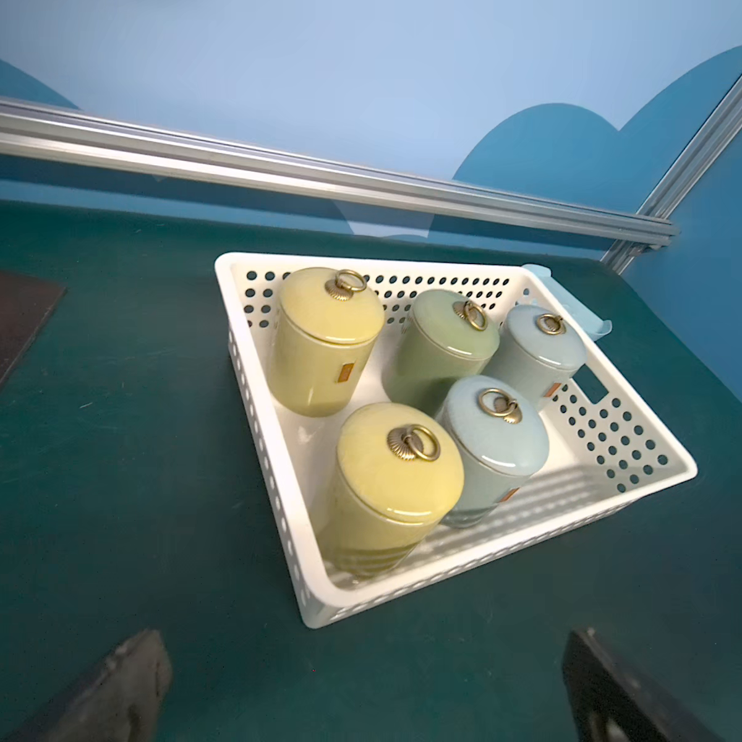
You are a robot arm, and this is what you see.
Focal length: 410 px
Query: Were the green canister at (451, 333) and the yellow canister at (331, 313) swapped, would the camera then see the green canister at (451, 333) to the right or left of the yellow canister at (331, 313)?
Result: left
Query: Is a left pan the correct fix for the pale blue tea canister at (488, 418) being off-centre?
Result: no
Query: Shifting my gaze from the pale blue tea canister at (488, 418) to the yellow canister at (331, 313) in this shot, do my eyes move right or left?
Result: left
